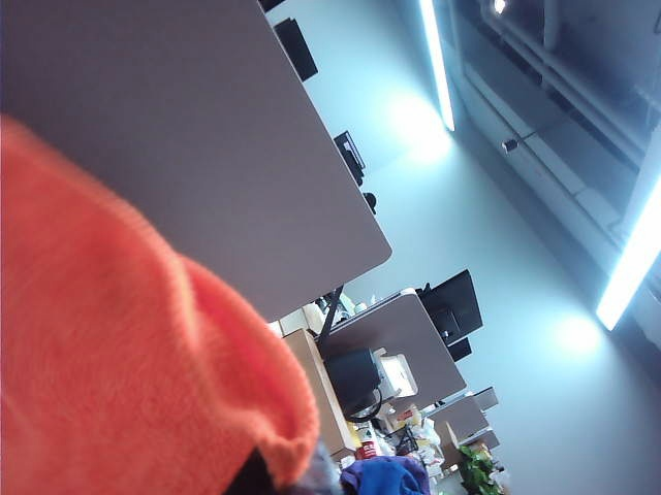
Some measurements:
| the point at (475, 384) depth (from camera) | 3.86 m |
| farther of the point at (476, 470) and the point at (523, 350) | the point at (523, 350) |
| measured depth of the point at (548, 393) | 3.78 m |
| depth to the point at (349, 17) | 4.60 m |
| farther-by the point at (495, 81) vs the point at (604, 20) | 1.11 m |
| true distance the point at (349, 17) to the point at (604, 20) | 2.77 m |
